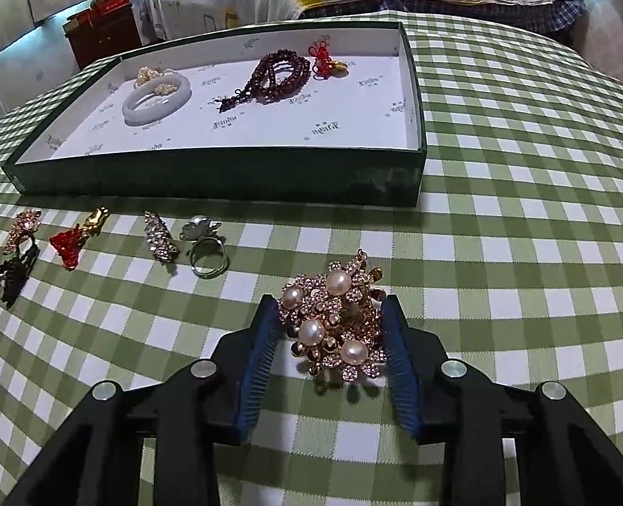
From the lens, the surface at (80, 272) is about 0.163 m away.
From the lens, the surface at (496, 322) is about 0.123 m away.
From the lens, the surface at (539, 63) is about 0.267 m away.
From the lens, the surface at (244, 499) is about 0.094 m away.
